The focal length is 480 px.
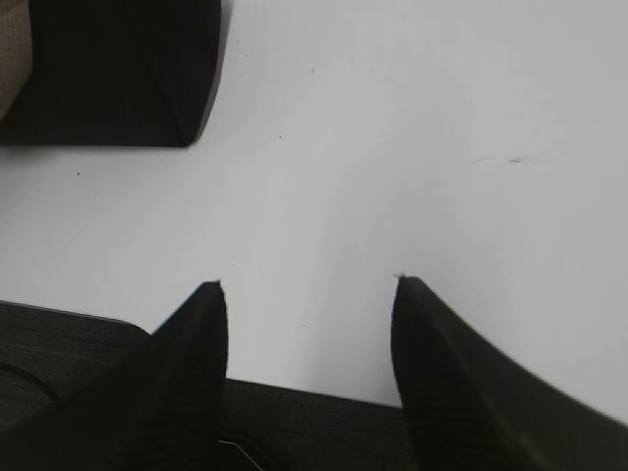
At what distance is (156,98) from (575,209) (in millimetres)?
292

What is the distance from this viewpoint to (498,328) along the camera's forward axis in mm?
306

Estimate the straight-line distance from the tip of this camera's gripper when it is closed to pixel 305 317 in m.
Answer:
0.194

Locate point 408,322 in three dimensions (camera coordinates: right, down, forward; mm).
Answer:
(20, 23, 105)

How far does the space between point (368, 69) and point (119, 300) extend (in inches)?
9.87

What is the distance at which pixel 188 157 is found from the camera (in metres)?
0.357

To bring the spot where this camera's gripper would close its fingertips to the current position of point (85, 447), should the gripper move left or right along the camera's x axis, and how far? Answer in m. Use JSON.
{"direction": "left", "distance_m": 0.026}

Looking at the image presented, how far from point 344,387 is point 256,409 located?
0.562 m

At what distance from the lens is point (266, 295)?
31.7 centimetres

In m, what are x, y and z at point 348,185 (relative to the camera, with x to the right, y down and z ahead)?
(0.023, -0.023, 0.345)

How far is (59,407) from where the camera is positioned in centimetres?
6.8

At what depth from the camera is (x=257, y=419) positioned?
0.800 m

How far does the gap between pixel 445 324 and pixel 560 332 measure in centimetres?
25.0

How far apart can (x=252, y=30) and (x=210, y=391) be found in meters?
0.354

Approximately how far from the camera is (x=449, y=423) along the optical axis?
0.269 feet

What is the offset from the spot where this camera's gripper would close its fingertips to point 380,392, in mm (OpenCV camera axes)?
(40, 81, 172)

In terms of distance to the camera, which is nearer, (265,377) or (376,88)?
(265,377)

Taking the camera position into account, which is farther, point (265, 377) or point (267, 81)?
point (267, 81)

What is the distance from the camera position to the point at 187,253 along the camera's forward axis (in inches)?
12.97

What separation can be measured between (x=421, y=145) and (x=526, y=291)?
0.124m

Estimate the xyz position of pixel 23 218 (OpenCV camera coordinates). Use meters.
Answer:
(-0.207, 0.000, 0.343)

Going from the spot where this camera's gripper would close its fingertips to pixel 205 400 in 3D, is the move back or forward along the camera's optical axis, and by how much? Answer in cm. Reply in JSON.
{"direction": "back", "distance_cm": 2.2}

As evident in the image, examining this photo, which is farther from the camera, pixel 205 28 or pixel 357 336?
pixel 205 28

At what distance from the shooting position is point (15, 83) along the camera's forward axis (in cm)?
29.7

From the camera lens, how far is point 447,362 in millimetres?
83
